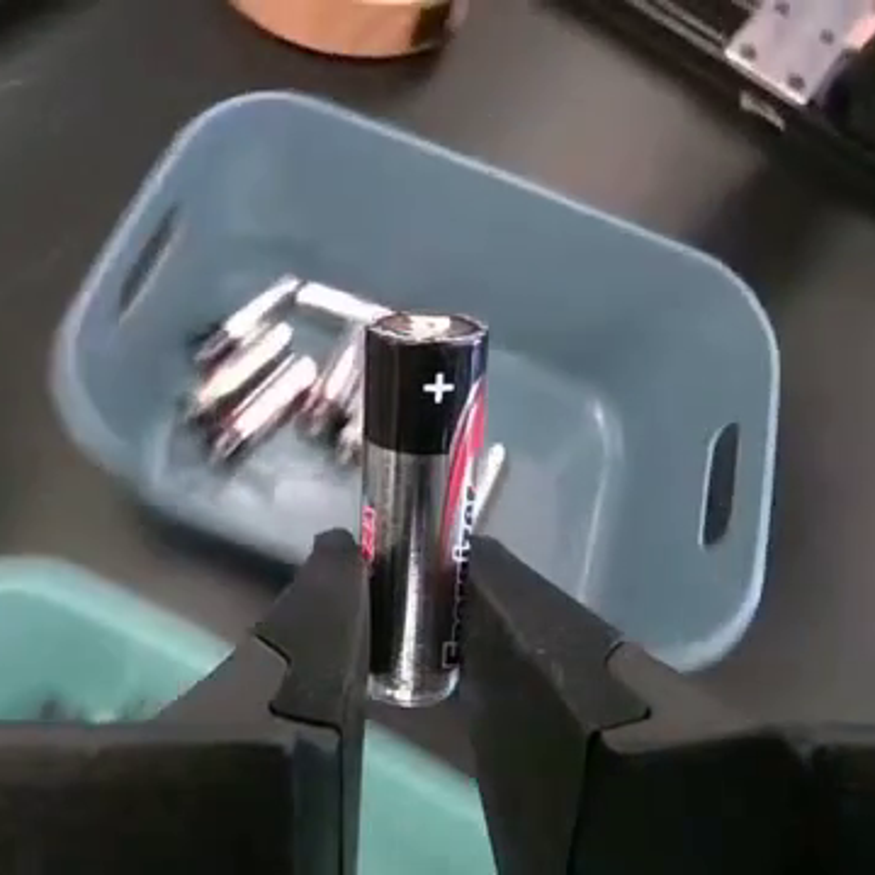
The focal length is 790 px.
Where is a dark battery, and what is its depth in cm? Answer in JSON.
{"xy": [426, 348], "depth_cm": 8.5}
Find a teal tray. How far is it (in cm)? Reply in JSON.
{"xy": [18, 633], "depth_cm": 19.9}
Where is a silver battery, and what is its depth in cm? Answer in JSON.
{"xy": [253, 317], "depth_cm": 30.1}
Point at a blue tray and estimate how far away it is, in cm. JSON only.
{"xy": [292, 190], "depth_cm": 29.7}
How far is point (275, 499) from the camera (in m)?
0.279
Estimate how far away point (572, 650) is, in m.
0.072
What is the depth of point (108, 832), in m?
0.036
